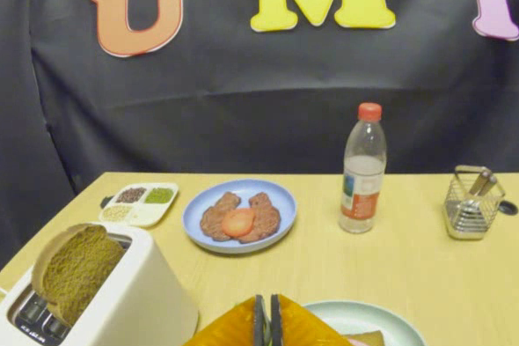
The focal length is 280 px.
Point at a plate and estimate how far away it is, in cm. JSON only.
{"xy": [244, 187], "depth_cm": 60.1}
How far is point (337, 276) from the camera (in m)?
0.380
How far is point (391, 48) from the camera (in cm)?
59.7
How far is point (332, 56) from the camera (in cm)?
63.2
